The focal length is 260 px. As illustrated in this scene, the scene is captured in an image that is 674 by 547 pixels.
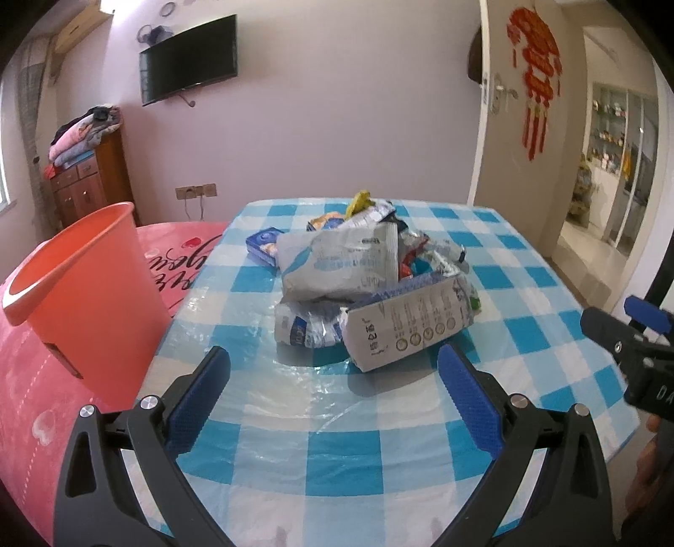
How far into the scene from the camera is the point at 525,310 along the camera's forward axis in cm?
27.2

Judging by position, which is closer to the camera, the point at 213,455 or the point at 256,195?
the point at 213,455

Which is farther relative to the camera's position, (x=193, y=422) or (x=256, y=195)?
(x=256, y=195)

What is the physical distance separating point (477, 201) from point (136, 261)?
1.324m

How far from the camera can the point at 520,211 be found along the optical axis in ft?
3.952

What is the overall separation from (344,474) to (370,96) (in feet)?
5.037

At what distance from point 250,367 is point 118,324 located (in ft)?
0.523

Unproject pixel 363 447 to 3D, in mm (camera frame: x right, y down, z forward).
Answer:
(23, 131, 163)

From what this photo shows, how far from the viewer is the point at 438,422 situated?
175mm

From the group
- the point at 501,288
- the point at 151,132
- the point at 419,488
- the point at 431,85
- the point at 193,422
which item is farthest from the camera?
the point at 151,132

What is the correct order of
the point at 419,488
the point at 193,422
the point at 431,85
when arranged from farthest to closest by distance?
the point at 431,85 → the point at 419,488 → the point at 193,422

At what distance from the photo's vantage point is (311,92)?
1.170 meters

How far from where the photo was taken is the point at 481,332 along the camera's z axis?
249 millimetres

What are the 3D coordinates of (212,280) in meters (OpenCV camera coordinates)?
(-0.154, 0.007, 0.307)

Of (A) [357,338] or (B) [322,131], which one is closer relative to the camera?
(A) [357,338]

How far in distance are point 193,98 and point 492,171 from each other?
176.2cm

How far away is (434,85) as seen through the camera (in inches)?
42.58

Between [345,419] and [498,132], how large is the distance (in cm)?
129.9

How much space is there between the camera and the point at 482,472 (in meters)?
0.133

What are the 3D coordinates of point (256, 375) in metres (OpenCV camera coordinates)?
(-0.068, 0.089, 0.211)

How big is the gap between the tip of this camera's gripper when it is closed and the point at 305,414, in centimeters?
9.7

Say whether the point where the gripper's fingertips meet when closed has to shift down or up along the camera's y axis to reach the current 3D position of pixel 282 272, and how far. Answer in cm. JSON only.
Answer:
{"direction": "up", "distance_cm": 3.7}

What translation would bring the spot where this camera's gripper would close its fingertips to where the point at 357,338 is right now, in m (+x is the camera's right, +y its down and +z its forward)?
(0.019, 0.017, 0.074)

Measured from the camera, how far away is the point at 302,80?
1.125 metres

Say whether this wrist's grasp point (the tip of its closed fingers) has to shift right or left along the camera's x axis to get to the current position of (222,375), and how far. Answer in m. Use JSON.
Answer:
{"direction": "left", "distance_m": 0.047}

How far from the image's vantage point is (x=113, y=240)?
7.21 inches

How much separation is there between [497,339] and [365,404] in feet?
0.547
